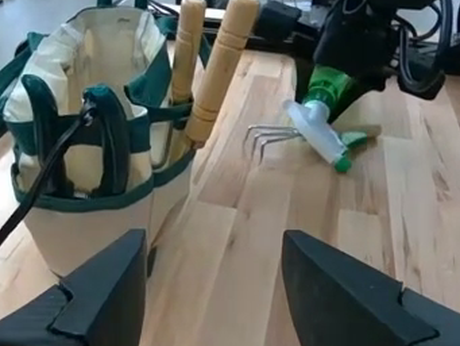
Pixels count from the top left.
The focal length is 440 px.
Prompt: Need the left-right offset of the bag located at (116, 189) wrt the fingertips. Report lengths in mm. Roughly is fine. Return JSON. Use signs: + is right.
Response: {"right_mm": -44}

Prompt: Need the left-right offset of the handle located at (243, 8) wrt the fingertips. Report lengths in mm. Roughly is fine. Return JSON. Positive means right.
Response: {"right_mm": 27}

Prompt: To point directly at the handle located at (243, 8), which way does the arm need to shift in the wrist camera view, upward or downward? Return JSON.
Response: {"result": "up"}

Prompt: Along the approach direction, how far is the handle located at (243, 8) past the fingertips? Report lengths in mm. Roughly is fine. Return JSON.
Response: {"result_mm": 166}

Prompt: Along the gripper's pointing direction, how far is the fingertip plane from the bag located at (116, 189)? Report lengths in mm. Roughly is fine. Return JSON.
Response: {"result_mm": 133}

